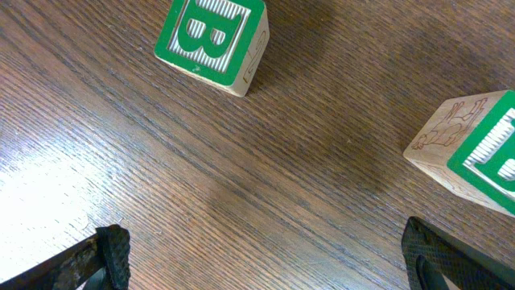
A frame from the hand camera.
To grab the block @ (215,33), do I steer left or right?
From what I can see, left.
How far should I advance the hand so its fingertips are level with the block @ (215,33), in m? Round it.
The block @ (215,33): 0.02m.
